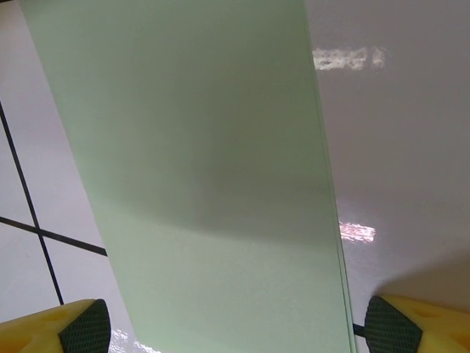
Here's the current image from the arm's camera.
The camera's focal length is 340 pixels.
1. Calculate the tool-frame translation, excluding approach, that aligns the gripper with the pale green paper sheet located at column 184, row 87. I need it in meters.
0.015 left, 0.056 up
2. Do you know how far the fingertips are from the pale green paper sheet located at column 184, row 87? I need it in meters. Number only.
0.065
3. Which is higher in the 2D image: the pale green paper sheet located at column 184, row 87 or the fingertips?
the pale green paper sheet located at column 184, row 87
